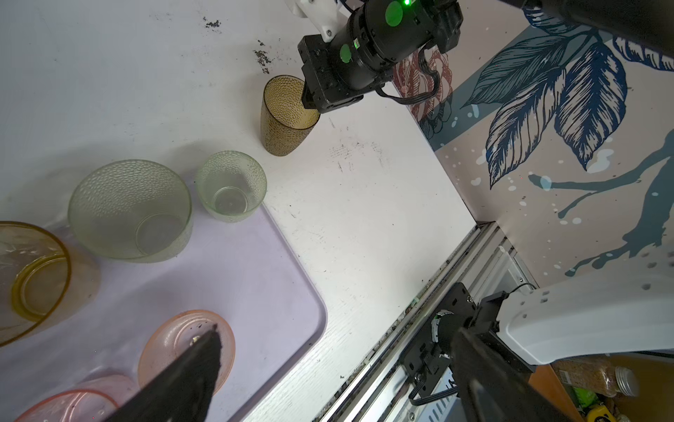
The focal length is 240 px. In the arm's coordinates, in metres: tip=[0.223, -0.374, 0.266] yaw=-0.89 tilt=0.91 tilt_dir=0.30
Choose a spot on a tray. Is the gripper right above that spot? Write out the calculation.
Tray: at (237, 274)
Going straight down, the gripper lands at: (249, 315)
Error right in the picture ≈ -0.020 m
Error up in the picture ≈ 0.046 m
Picture right, in the arm's axes = (cos(yaw), sin(yaw)) = (cos(-0.89), sin(-0.89)) = (0.629, -0.777)
Picture up, in the arm's axes = (-sin(yaw), cos(yaw)) = (0.777, 0.629)
Move = error right × picture right + error up × picture up = -0.020 × (0.629, -0.777) + 0.046 × (0.777, 0.629) = (0.023, 0.044) m
Goal = tip + move = (0.223, -0.374) + (0.023, 0.044) = (0.246, -0.330) m
Distance to move = √(0.023² + 0.044²) = 0.050 m
Lined up (within 0.02 m)? 0.050 ≥ 0.02, so no
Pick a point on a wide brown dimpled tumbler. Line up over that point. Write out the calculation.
Wide brown dimpled tumbler: at (282, 138)
Going straight down, the gripper lands at: (249, 315)
Error right in the picture ≈ 0.008 m
Error up in the picture ≈ 0.206 m
Picture right, in the arm's axes = (cos(yaw), sin(yaw)) = (cos(-0.89), sin(-0.89)) = (0.629, -0.777)
Picture up, in the arm's axes = (-sin(yaw), cos(yaw)) = (0.777, 0.629)
Move = error right × picture right + error up × picture up = 0.008 × (0.629, -0.777) + 0.206 × (0.777, 0.629) = (0.165, 0.123) m
Goal = tip + move = (0.223, -0.374) + (0.165, 0.123) = (0.388, -0.251) m
Distance to move = √(0.165² + 0.123²) = 0.206 m
Lined up to begin with (within 0.02 m)? 0.206 ≥ 0.02, so no
